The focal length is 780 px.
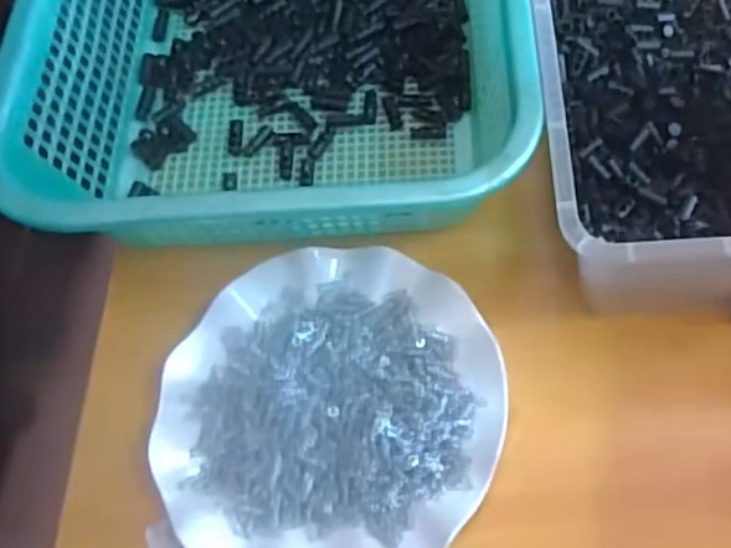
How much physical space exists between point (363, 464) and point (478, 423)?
0.209 ft

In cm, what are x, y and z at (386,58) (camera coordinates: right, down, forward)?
(1.7, -15.4, 55.1)

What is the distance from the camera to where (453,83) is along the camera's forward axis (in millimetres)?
540

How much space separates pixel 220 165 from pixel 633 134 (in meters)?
0.270

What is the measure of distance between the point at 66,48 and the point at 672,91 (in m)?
0.384

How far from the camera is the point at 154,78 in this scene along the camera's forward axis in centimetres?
57.4

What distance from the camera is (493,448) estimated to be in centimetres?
42.8

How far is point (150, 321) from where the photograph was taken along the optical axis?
52.1 centimetres

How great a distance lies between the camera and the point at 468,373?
0.446m

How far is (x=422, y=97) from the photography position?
53.9cm

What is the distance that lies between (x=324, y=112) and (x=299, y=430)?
0.718 feet

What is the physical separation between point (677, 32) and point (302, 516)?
38.8cm

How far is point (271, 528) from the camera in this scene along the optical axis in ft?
1.431

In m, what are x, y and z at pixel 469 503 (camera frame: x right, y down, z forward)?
(0.058, 0.117, 0.420)

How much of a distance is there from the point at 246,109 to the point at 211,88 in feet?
0.107

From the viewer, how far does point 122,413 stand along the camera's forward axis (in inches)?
19.34

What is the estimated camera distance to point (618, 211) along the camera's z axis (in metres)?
0.437

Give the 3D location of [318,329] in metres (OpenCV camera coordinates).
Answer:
(-0.023, 0.029, 0.471)
